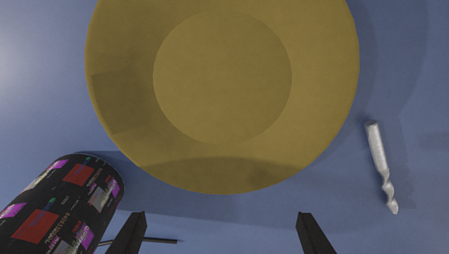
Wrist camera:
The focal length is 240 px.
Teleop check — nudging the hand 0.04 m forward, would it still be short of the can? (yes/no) No
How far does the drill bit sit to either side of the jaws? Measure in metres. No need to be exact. right by 0.15
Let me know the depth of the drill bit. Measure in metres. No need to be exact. 0.22
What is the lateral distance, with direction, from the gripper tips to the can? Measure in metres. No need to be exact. left by 0.12
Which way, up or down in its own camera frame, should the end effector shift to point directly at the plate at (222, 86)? up
